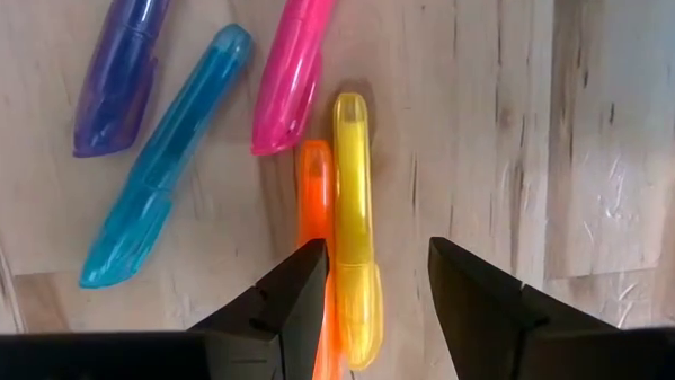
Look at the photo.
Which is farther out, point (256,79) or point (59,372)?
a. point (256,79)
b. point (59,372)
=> a
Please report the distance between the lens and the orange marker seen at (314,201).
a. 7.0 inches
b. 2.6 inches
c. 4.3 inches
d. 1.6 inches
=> c
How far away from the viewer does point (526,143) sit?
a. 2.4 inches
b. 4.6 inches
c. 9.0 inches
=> b
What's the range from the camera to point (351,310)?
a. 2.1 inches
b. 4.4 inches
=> b
